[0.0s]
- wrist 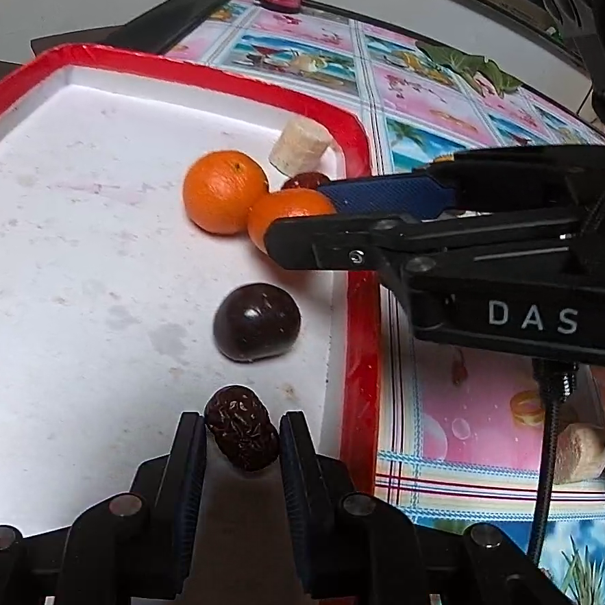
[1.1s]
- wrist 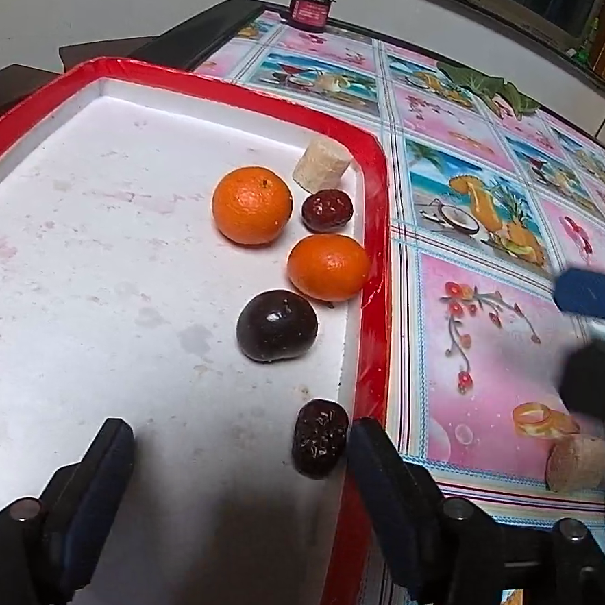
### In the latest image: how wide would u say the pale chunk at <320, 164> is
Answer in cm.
2.6 cm

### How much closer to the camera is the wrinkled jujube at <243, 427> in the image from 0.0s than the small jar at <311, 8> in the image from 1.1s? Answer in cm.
36.2 cm

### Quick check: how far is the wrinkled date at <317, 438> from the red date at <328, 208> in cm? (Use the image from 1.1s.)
12.0 cm

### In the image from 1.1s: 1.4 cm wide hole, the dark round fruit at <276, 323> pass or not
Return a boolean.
false

